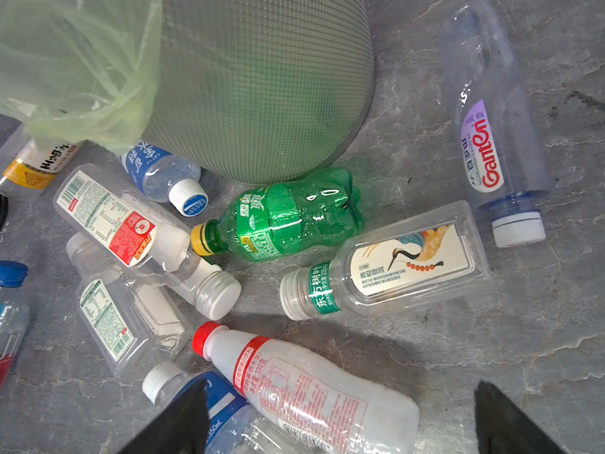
Query: Answer right or left: where is the Ganten bottle at column 491, row 114 relative to the square crane-label bottle at column 396, row 264 in the photo?
Result: right
Query: Considering only the image's vertical axis, to reach the square crane-label bottle at column 396, row 264, which way does the Ganten bottle at column 491, row 114 need to move?
Result: down
